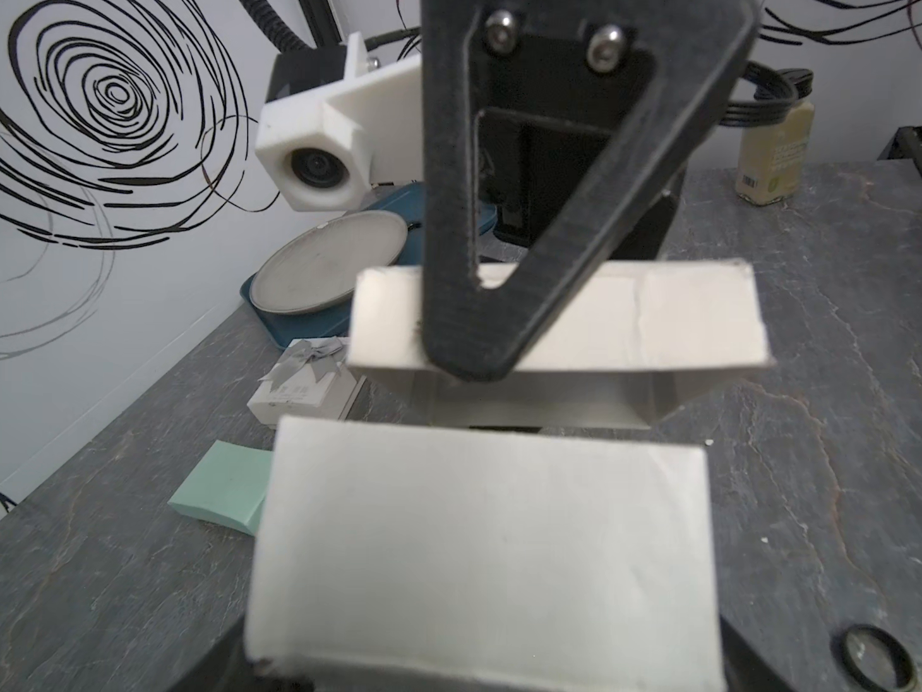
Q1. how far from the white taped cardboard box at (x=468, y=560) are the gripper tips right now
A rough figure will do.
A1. Roughly 3 cm.

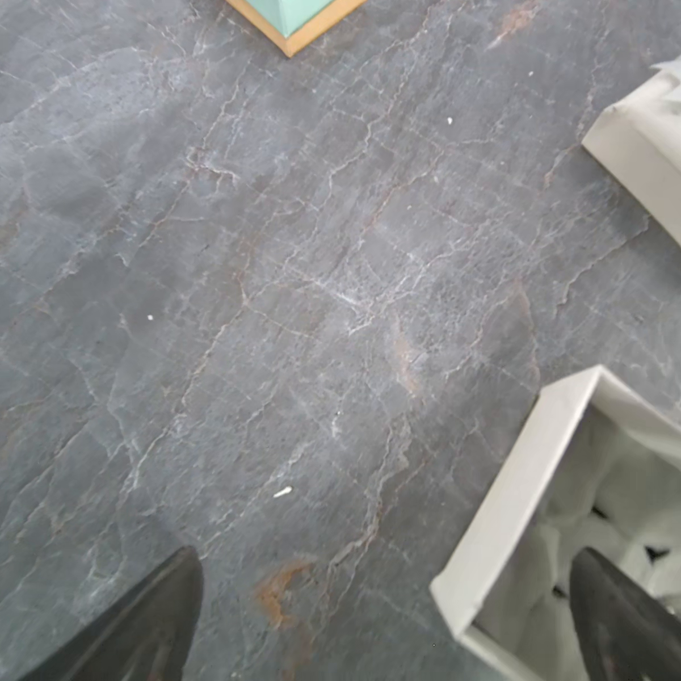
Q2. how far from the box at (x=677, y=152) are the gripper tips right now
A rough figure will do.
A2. Roughly 16 cm.

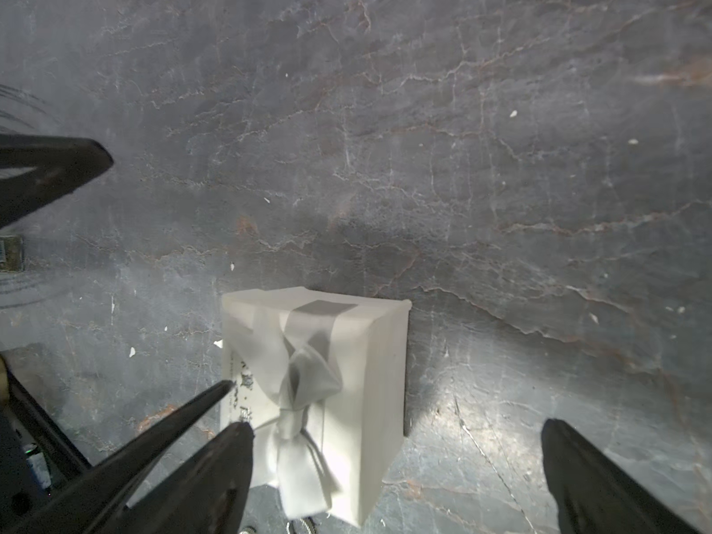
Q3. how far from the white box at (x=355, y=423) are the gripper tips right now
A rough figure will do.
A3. Roughly 2 cm.

